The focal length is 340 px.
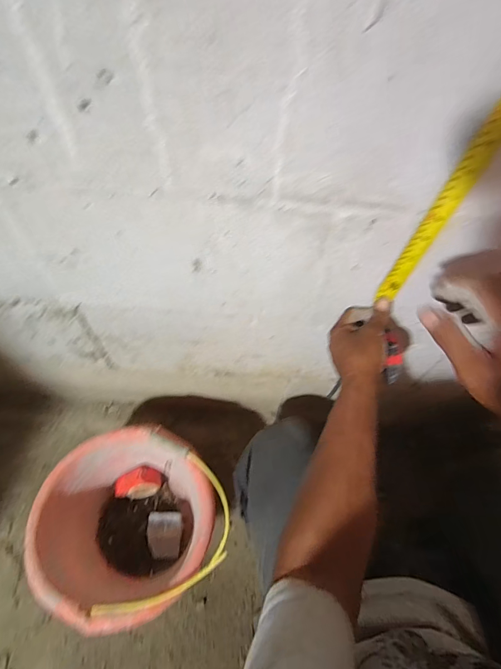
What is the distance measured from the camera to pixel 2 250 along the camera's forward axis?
0.421m

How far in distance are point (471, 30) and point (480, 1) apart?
13 millimetres

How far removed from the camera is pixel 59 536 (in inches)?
22.39

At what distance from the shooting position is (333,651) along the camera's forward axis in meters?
0.234

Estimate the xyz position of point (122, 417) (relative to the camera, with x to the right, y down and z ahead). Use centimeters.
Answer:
(-32.1, 20.8, 85.1)

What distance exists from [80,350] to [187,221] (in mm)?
382

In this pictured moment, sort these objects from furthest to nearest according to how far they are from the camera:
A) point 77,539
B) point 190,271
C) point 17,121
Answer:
point 77,539, point 190,271, point 17,121

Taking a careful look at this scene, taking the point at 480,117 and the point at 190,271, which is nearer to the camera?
the point at 480,117

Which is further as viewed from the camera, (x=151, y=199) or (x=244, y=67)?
(x=151, y=199)

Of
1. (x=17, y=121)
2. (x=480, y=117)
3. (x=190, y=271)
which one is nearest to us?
(x=480, y=117)

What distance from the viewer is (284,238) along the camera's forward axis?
378mm

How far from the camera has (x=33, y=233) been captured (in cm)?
39.5

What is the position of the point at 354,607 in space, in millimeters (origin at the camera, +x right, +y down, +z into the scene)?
(92, 243, 303)

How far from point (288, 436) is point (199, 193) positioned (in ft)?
1.330

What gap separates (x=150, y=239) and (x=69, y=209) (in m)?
0.087

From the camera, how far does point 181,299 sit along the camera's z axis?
0.484m

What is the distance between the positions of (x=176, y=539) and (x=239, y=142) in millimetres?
692

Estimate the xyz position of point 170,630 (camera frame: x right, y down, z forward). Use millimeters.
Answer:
(-150, 552, 635)

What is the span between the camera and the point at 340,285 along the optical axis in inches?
17.37

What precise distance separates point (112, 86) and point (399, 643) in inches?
21.73

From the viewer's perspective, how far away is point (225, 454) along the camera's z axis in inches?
31.63

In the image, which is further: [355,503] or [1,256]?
[1,256]

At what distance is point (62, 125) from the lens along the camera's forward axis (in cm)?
28.5
